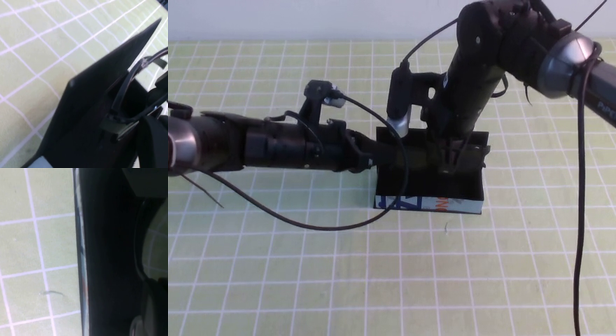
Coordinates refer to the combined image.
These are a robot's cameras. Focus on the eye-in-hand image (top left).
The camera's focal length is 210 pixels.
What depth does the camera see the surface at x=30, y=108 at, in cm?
19cm
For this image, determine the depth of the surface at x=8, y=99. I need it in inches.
7in
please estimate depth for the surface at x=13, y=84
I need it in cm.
19cm
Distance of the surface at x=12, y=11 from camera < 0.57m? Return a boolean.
true
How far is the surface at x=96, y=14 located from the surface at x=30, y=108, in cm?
23cm
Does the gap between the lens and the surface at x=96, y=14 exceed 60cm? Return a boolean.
false
